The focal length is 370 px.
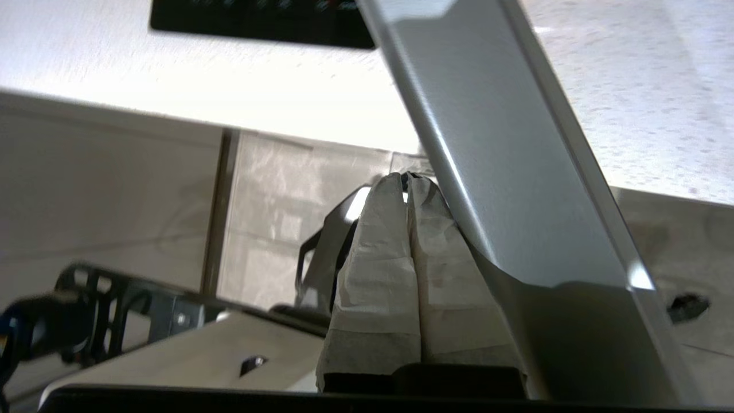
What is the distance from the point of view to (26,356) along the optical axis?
17.53 inches

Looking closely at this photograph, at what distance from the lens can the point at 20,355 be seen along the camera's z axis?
44.1cm

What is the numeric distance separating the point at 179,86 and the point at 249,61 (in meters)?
0.100

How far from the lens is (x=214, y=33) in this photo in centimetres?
40.7

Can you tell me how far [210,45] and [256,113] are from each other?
96 millimetres

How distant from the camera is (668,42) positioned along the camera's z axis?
27.6 centimetres

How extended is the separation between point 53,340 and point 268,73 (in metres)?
0.441

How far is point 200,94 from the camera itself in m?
0.423

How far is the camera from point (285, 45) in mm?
381

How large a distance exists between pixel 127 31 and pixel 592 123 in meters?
0.520

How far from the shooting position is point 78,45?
1.560 feet

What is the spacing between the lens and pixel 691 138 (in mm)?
278

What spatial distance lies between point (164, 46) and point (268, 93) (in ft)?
0.503

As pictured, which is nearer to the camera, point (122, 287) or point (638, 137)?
point (638, 137)

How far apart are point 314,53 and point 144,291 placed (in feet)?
1.277

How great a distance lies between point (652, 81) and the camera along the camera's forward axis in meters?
0.281

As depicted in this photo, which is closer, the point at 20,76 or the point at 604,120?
the point at 604,120

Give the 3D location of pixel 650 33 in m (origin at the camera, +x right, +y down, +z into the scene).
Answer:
(0.213, -0.132, 0.279)

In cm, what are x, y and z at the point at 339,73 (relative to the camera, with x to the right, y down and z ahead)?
(-3.0, -13.3, 36.5)

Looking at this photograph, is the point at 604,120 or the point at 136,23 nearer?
the point at 604,120

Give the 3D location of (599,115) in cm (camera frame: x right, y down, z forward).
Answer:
(18.5, -7.5, 29.5)
